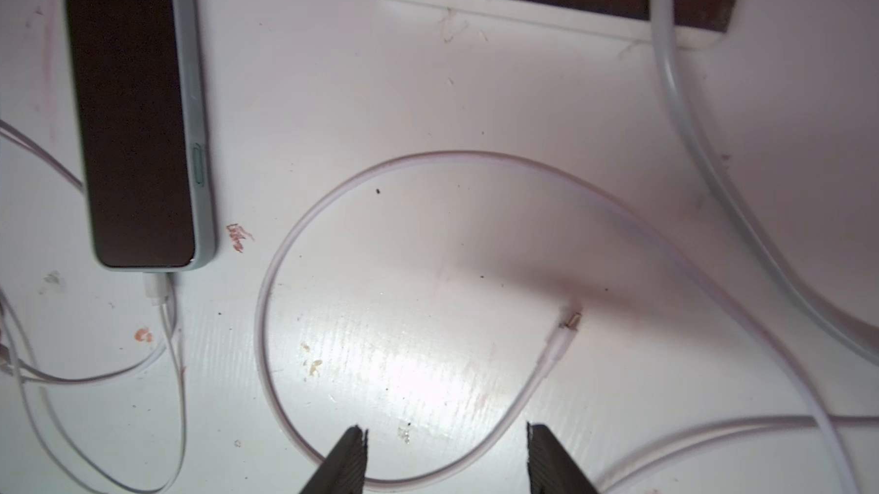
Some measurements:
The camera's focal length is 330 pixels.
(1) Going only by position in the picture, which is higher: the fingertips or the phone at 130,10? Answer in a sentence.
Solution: The phone at 130,10 is higher in the picture.
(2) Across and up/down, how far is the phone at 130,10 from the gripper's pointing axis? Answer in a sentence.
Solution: The gripper should go 6.4 inches to the left and 4.7 inches up.
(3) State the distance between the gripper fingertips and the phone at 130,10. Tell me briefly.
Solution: 9.7 inches from the fingertips.
